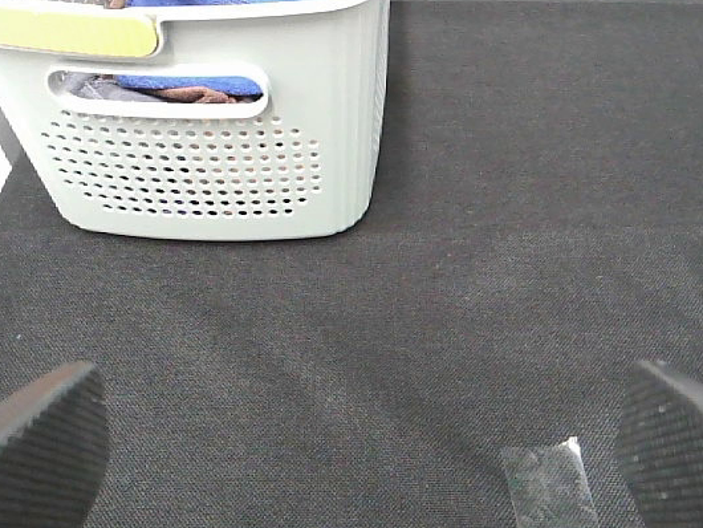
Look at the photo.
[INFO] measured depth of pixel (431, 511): 35.4 centimetres
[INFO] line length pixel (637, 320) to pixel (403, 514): 19.9 centimetres
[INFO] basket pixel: (211, 147)
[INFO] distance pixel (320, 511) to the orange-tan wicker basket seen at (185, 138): no orange-tan wicker basket in view
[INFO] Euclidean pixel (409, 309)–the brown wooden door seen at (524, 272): can't see any brown wooden door
